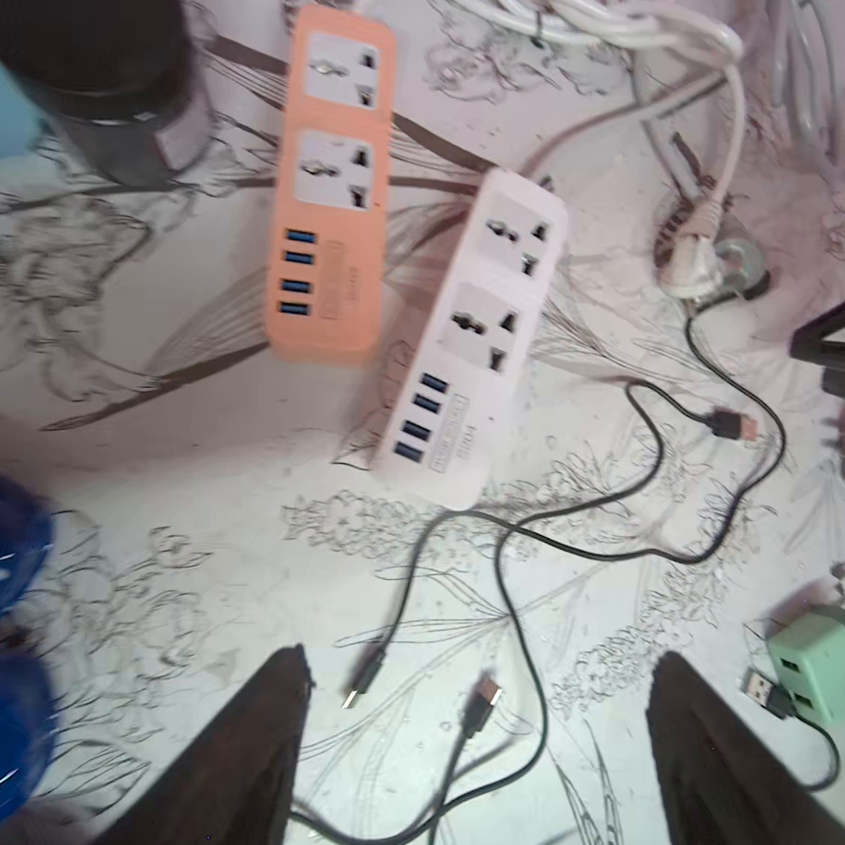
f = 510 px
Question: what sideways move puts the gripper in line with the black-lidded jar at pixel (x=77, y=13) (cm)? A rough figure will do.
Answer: 15 centimeters to the left.

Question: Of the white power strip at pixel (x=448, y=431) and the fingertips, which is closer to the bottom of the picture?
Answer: The fingertips.

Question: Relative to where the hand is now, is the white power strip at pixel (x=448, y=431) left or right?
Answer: Left.

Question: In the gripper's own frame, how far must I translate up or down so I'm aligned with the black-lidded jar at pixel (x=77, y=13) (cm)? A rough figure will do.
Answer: 12 centimeters up.

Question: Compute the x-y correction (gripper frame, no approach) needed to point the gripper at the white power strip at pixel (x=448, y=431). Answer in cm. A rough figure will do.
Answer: 2 centimeters to the left and 3 centimeters down.

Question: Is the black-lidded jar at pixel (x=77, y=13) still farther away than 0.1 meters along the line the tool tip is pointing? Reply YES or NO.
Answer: YES.

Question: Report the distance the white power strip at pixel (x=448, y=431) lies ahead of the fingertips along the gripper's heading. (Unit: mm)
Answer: 133 millimeters.

